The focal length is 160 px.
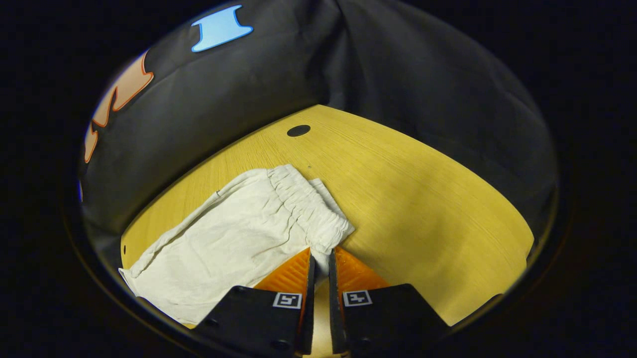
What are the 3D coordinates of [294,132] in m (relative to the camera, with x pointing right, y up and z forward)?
(-0.062, 0.143, 0.371)

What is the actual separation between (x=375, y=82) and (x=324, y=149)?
20.03 inches

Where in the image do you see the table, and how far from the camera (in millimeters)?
(423, 199), 170 millimeters

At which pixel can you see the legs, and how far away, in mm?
(224, 243), 155 mm

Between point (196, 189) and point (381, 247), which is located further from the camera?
point (196, 189)

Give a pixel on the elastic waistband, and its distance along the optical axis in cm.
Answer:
(303,204), 17.0 cm

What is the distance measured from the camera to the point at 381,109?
55.4 centimetres

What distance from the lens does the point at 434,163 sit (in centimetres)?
20.9

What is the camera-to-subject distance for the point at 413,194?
17.9cm

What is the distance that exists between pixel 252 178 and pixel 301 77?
1.320ft

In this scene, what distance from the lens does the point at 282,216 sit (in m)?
0.169

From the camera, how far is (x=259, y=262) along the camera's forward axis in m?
0.134

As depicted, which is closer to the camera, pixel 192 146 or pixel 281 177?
pixel 281 177

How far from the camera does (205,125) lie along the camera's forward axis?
317mm

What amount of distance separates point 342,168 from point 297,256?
166 mm

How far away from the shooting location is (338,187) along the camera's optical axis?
0.213 m

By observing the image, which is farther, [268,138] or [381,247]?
[268,138]

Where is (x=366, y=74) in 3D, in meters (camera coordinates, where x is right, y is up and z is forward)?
(0.199, 0.519, 0.504)

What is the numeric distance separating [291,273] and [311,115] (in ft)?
1.494

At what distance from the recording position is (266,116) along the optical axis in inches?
16.97
